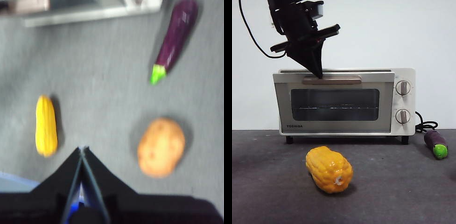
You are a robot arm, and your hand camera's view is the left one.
(1) What distance along the pointing axis separates the jaws from the potato at pixel (x=162, y=147)? (Unit: m)
Solution: 0.160 meters
(2) Is the potato at pixel (x=162, y=147) to your left, gripper-wise?
Solution: no
